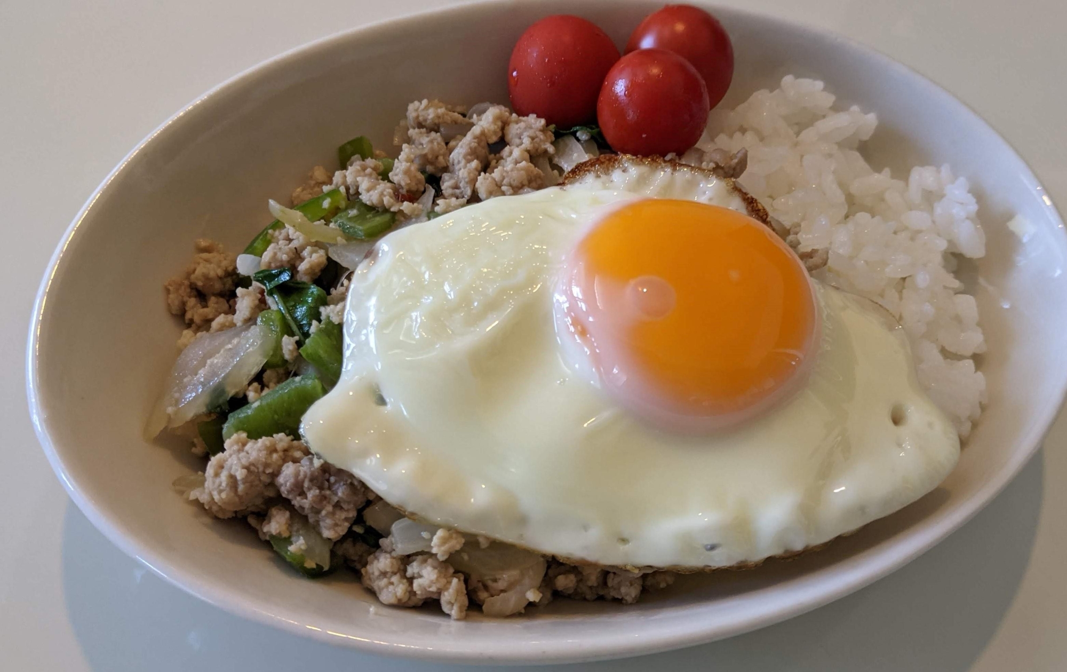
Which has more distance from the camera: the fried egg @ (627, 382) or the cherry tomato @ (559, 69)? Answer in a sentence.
Between the cherry tomato @ (559, 69) and the fried egg @ (627, 382), the one lying at greater depth is the cherry tomato.
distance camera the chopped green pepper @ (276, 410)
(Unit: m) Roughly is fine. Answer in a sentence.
Relative to the camera, the chopped green pepper @ (276, 410) sits at a depth of 0.16 m.
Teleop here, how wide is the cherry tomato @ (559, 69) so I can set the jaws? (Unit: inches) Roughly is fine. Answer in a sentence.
The true width of the cherry tomato @ (559, 69) is 1 in.
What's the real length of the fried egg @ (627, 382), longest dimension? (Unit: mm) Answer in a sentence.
At its longest, the fried egg @ (627, 382) measures roughly 105 mm.
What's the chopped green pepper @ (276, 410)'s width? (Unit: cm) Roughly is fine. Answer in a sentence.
The real-world width of the chopped green pepper @ (276, 410) is close to 1 cm.
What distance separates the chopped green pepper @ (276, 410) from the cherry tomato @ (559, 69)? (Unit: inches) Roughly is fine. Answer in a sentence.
The distance from the chopped green pepper @ (276, 410) to the cherry tomato @ (559, 69) is 4 in.
